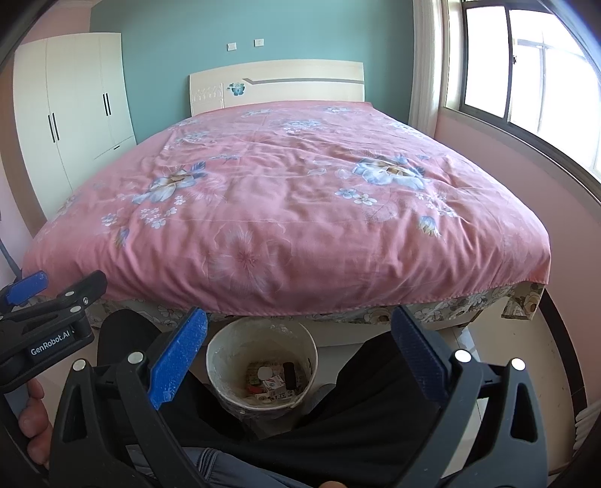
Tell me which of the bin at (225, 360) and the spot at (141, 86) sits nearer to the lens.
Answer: bin at (225, 360)
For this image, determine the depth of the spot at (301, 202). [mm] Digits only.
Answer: 437
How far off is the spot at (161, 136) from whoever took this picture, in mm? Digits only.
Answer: 1256
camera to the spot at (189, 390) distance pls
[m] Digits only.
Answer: 0.375
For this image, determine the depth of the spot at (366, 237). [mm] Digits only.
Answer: 376
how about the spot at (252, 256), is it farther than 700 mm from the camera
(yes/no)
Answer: no
